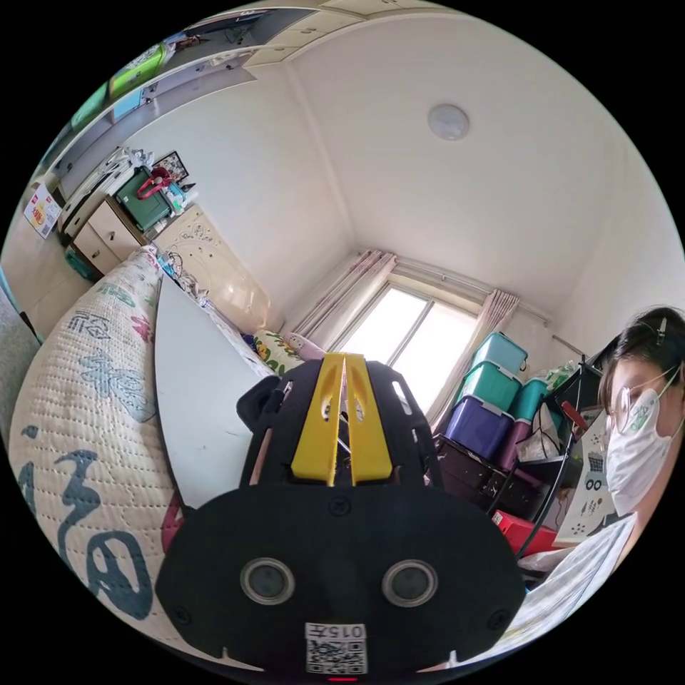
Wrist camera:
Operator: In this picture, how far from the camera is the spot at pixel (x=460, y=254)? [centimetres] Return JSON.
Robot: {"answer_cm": 225.8}
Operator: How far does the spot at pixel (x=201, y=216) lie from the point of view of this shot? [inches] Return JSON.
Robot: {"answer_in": 58.0}
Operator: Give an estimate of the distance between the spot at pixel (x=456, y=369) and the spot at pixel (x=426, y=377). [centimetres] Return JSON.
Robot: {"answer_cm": 44.3}
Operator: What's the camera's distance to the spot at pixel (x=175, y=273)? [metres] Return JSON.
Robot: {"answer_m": 1.172}
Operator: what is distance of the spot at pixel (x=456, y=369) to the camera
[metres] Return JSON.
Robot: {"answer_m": 1.869}
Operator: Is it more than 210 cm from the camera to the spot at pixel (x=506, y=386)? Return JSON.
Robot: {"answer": false}
